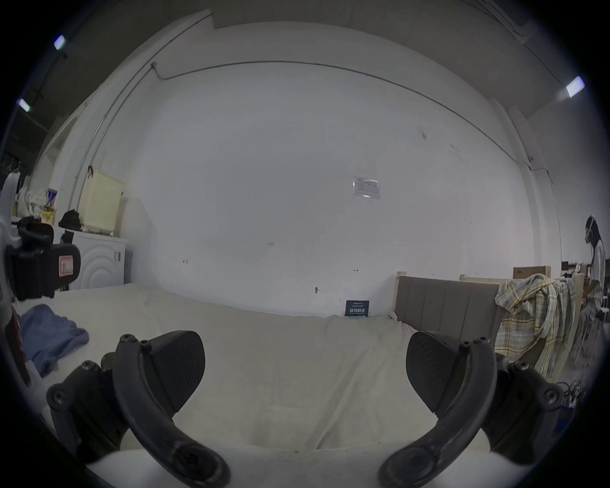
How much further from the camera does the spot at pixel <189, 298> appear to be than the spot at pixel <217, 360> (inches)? 23.3 inches
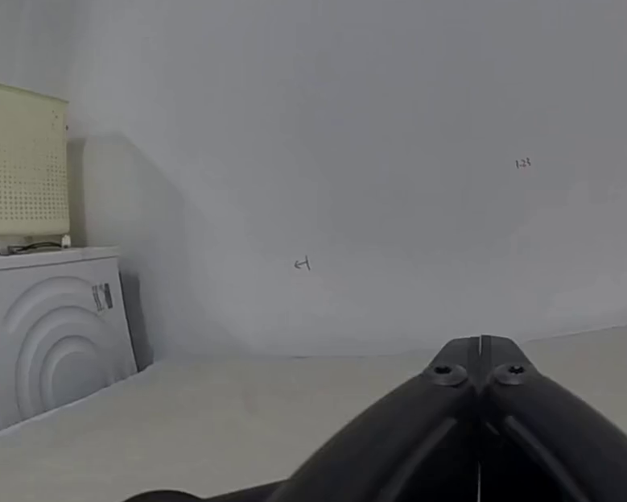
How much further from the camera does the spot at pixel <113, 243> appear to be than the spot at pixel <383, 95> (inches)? 16.9 inches
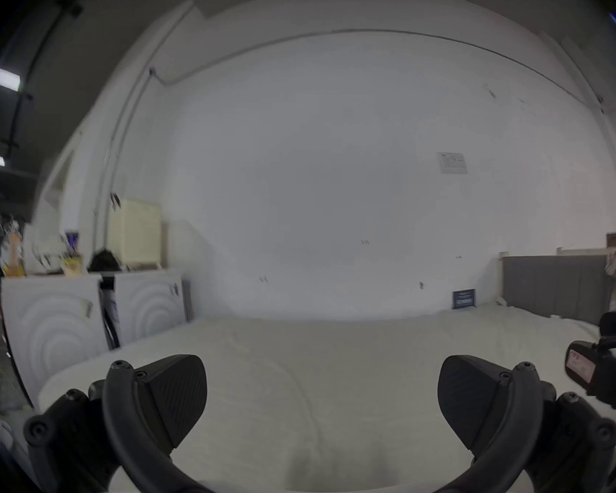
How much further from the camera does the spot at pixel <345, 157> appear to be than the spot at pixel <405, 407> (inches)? 36.3 inches
